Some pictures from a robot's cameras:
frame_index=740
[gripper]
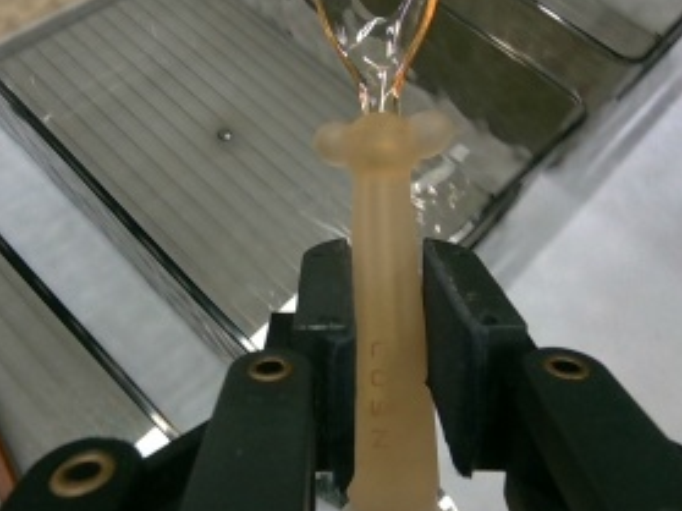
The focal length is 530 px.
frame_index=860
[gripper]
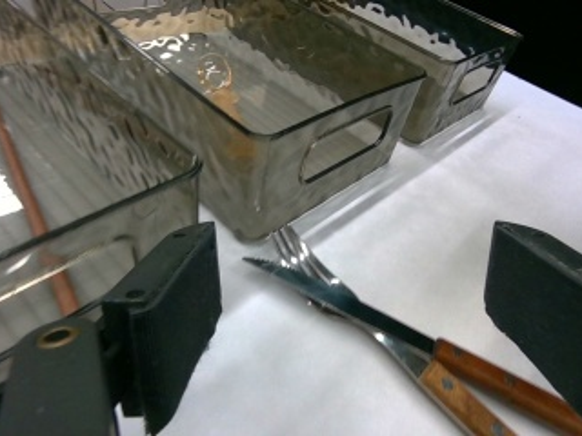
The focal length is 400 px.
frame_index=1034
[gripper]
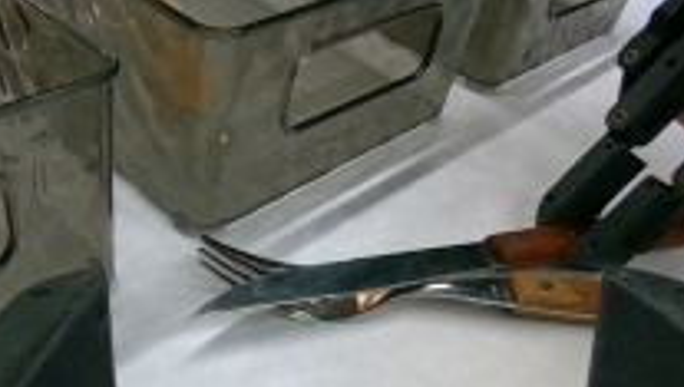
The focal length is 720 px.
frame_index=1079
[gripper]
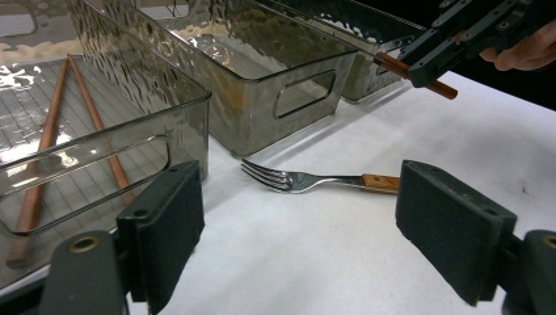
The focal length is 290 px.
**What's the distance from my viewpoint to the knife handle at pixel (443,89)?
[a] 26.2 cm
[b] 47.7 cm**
[a] 26.2 cm

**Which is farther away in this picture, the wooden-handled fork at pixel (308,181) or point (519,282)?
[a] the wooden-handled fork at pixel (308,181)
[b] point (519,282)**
[a] the wooden-handled fork at pixel (308,181)

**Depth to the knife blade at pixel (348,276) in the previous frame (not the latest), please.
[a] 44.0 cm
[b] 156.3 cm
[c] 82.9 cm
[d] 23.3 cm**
[d] 23.3 cm

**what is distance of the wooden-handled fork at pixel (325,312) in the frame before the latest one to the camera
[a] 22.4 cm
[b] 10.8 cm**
[a] 22.4 cm

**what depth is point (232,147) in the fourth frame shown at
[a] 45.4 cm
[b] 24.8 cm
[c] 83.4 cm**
[b] 24.8 cm

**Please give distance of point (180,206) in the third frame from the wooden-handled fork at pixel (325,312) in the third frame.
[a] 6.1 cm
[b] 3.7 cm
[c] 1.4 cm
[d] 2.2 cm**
[a] 6.1 cm

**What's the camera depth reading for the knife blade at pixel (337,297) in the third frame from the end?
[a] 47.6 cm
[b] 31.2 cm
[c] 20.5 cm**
[c] 20.5 cm

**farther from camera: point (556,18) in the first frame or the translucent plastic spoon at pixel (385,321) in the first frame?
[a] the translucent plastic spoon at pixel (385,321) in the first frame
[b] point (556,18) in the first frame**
[b] point (556,18) in the first frame

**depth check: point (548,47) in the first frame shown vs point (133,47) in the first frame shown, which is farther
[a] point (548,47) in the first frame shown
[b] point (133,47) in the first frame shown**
[b] point (133,47) in the first frame shown

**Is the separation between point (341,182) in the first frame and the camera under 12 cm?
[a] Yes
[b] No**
[b] No

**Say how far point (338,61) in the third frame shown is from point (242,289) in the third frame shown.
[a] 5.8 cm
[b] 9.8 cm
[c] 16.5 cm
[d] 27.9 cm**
[c] 16.5 cm

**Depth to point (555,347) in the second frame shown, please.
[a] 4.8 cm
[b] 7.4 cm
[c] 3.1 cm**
[b] 7.4 cm

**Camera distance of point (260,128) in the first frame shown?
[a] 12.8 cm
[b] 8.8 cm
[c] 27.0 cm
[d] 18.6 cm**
[c] 27.0 cm

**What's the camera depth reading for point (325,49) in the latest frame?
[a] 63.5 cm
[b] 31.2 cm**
[b] 31.2 cm

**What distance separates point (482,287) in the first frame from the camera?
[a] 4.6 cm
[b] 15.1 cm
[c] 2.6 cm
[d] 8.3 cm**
[d] 8.3 cm

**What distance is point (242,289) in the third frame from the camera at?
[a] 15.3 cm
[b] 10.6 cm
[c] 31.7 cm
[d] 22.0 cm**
[d] 22.0 cm

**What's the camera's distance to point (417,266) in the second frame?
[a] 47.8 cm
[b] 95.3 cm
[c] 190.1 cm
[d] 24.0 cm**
[d] 24.0 cm

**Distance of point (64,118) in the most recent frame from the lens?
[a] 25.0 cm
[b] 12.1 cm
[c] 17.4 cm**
[a] 25.0 cm

